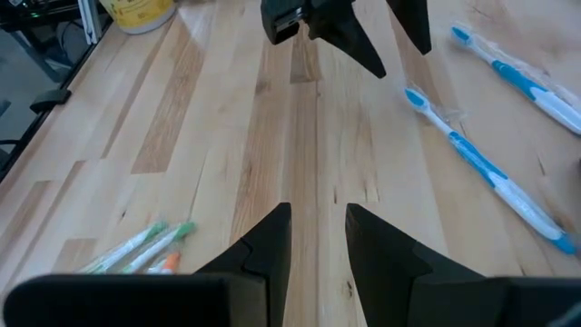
Laterally, the handle near column 511, row 75 lies away from the gripper tips by 20.5 cm to the right.
Laterally, the toothbrush near column 503, row 185 lies away from the gripper tips by 15.3 cm to the right.
In the wrist camera image, pointing straight at the handle near column 511, row 75 requires the gripper to move up.
The camera sees the toothbrush near column 503, row 185 at a depth of 22.5 cm.
